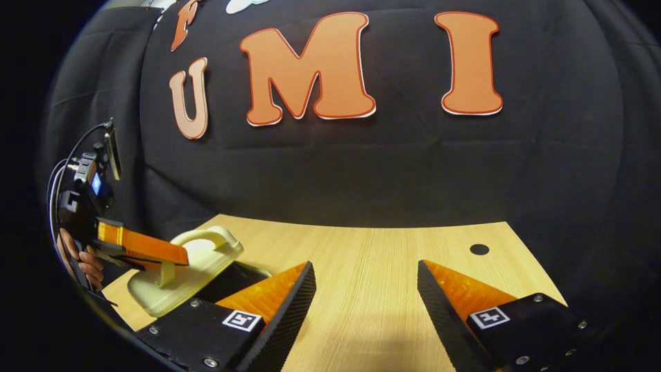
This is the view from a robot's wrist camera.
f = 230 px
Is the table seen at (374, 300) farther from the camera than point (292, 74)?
no

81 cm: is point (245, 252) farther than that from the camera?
no

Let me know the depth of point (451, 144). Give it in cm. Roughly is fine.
47 cm.

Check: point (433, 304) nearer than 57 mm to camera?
no

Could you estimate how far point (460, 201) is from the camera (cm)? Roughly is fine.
Close to 55 cm.

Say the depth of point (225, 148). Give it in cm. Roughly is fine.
Maybe 67 cm.

